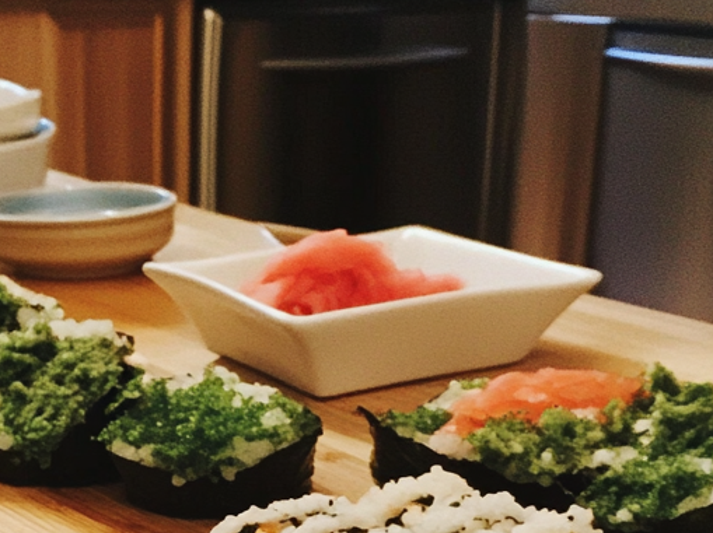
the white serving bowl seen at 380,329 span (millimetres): 123
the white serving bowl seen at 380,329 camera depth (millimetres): 671
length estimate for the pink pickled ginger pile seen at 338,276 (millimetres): 65
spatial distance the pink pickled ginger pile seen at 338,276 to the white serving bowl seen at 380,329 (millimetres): 25
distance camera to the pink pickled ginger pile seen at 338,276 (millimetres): 685
